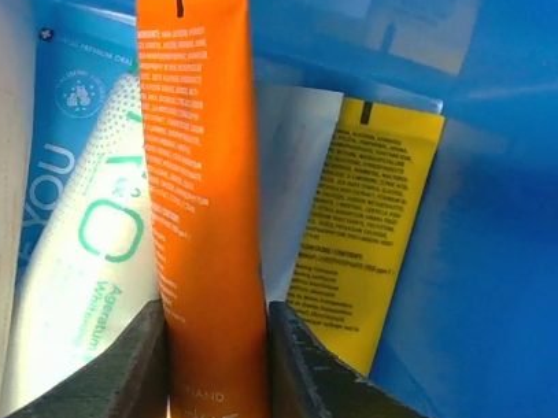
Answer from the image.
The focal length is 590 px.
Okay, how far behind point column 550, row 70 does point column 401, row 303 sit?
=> 2.2 inches
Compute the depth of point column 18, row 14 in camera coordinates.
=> 5.4 inches
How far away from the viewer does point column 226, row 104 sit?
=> 4.2 inches
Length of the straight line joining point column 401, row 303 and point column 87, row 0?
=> 4.7 inches
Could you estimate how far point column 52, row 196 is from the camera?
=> 6.3 inches
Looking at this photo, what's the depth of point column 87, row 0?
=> 6.3 inches
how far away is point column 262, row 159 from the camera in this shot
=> 6.2 inches
